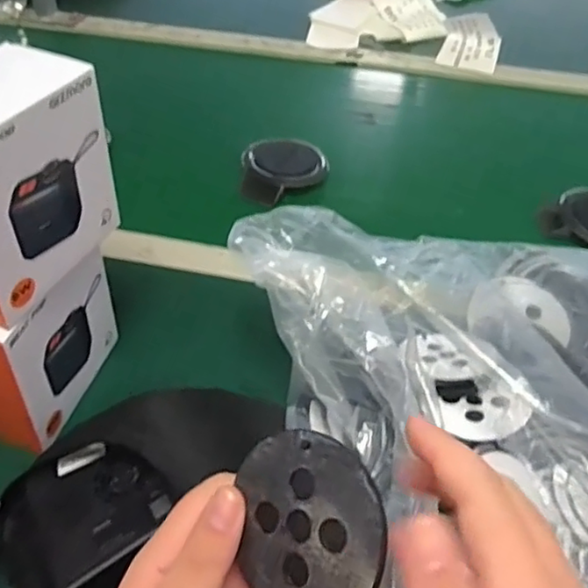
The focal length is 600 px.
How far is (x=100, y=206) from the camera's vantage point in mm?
357

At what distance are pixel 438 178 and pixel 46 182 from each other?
947 millimetres

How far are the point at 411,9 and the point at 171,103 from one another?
43.6 centimetres

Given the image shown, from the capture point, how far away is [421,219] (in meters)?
1.175

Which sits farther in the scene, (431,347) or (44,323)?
(431,347)

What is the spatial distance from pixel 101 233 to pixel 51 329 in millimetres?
63

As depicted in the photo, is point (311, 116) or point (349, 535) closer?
point (349, 535)

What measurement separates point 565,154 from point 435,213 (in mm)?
261

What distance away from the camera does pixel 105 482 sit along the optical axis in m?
0.331

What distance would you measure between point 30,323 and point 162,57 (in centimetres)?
74.9

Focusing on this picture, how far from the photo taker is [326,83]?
1064 mm

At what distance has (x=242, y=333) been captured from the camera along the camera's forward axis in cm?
51.3

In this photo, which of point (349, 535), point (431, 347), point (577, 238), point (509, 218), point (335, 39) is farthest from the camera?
point (509, 218)

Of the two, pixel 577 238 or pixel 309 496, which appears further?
pixel 577 238

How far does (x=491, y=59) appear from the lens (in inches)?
31.98

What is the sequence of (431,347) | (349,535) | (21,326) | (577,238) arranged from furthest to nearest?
(577,238), (431,347), (21,326), (349,535)

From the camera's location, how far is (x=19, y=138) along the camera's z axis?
27.6cm

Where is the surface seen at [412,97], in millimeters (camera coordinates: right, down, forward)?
(222, -365, 1066)

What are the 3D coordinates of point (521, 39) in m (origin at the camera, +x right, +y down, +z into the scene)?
(0.454, -0.505, 1.121)

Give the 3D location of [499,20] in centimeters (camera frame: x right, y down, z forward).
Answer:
(40.5, -53.3, 109.7)

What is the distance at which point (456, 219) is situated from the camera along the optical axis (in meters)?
1.161

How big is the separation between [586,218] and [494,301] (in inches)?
26.35

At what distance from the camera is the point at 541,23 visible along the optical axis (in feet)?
3.587
